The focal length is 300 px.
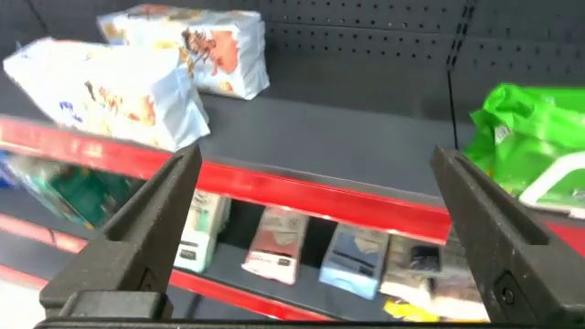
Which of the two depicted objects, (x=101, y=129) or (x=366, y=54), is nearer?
(x=101, y=129)

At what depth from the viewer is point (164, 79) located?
30.9 cm

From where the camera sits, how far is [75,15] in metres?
0.685

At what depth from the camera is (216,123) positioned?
40.9 cm

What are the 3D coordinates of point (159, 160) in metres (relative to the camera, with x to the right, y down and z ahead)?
(-0.167, -0.008, 0.385)

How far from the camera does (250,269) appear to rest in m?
0.674

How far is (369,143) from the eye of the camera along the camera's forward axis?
1.181ft

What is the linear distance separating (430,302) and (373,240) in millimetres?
156

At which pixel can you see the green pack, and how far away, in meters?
[529,145], 0.224 meters

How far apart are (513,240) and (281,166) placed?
269mm

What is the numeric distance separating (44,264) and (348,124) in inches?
53.02

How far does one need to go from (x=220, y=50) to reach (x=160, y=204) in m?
0.356

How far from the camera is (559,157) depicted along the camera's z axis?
21.5cm

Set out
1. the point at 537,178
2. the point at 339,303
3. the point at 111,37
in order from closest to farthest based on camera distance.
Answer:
the point at 537,178 → the point at 111,37 → the point at 339,303

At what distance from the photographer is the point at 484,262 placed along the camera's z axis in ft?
0.296

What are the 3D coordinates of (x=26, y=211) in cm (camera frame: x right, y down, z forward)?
(-77.7, 13.0, 88.6)

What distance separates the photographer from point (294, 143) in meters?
0.368

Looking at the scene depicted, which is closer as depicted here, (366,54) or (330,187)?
(330,187)
